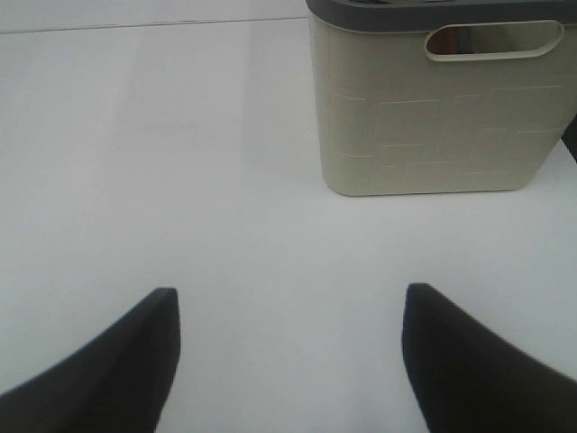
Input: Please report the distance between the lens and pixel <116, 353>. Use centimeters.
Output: I'd estimate 8.3 cm.
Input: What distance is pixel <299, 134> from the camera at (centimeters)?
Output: 51.9 cm or so.
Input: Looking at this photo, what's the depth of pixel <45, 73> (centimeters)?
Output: That's 61.7 cm.
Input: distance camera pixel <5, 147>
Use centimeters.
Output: 52.3 cm, roughly.
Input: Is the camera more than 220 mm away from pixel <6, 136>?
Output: Yes.
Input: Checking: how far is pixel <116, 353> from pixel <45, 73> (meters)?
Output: roughly 0.643 m
